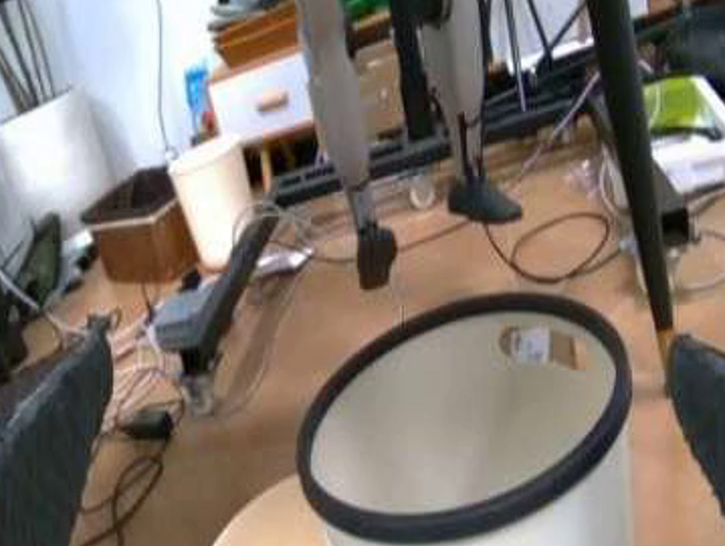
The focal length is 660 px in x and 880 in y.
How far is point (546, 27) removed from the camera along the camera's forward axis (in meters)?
2.43

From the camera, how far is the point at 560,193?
1763 mm

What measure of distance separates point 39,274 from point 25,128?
500 millimetres

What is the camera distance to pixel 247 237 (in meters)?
1.78

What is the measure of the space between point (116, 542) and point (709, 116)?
1.53 metres

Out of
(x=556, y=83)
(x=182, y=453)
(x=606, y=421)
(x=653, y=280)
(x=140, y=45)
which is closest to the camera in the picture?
(x=606, y=421)

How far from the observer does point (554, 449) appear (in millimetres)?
508

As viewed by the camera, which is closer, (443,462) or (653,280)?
(443,462)

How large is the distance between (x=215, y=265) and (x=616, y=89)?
1446 mm

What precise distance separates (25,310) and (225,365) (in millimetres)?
1109

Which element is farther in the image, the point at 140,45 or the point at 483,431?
the point at 140,45

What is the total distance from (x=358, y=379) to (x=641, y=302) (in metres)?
0.92

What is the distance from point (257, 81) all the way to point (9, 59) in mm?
1106

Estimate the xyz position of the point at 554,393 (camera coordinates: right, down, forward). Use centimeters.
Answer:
(14.5, 7.0, 50.7)

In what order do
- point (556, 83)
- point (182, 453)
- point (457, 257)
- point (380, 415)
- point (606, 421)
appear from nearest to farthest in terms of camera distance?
point (606, 421) → point (380, 415) → point (182, 453) → point (457, 257) → point (556, 83)

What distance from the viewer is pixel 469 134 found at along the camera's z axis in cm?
130.3

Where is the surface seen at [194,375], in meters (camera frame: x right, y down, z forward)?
(-0.371, 0.169, 1.397)

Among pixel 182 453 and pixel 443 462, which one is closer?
pixel 443 462

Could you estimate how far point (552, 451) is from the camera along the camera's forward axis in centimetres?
51.1

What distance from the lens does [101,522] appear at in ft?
4.13

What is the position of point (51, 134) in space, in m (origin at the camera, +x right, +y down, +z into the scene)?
(-1.255, -0.414, 2.572)

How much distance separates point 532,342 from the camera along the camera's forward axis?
0.52 metres

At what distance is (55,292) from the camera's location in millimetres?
2403
